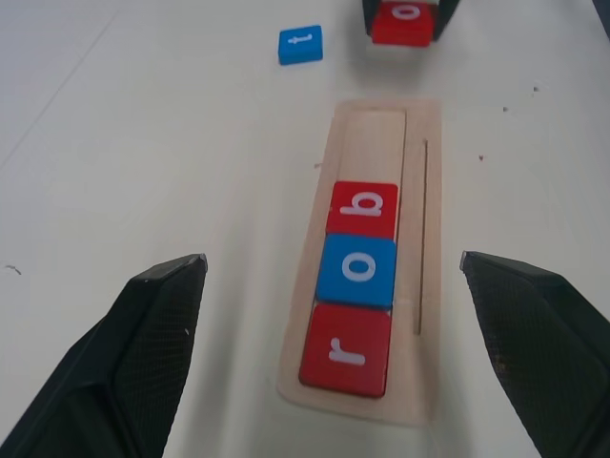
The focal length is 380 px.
Operator: closest to cam between the wooden tray seen at (x=422, y=200) and the spot at (x=390, y=20)? Reply in plain English.
Robot: The nearer one is the wooden tray seen at (x=422, y=200).
Operator: Camera distance of the letter blocks seen at (x=360, y=272) (inches)? Reply in plain English.
Robot: Depth: 5.2 in.
Operator: In this picture, how far from the camera is the spot at (x=380, y=295) (inches)? Reply in plain English.
Robot: The spot at (x=380, y=295) sits about 5.0 in away.
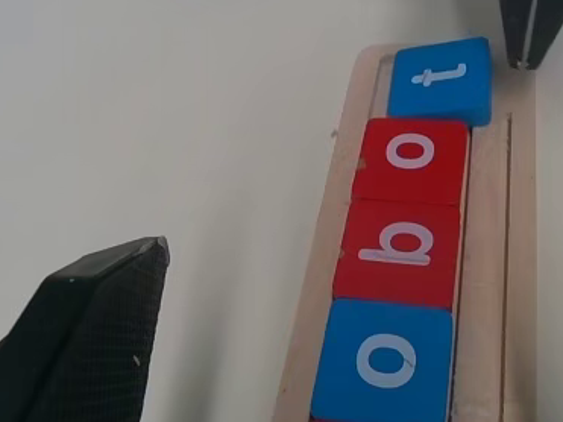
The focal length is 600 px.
Operator: closest to cam between the wooden tray seen at (x=518, y=290) and the spot at (x=487, y=93)? Reply in plain English.
Robot: The nearer one is the wooden tray seen at (x=518, y=290).
Operator: Camera distance of the spot at (x=513, y=290) (inches)? Reply in plain English.
Robot: Depth: 5.3 in.
Operator: In this picture, how far from the camera is the spot at (x=478, y=52) (inches)? Reply in plain English.
Robot: The spot at (x=478, y=52) sits about 6.5 in away.
